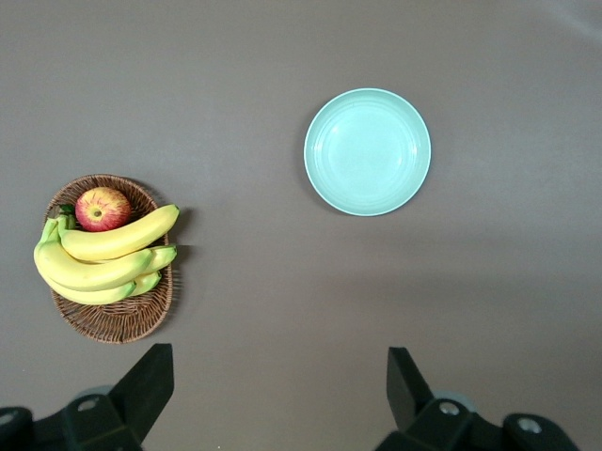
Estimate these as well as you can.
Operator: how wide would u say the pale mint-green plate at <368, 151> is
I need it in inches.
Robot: approximately 7.9 in
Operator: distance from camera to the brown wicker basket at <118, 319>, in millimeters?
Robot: approximately 615 mm
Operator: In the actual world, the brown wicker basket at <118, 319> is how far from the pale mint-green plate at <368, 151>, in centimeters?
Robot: approximately 50.4 cm
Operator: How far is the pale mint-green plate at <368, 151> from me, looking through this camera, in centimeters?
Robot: approximately 59.2 cm
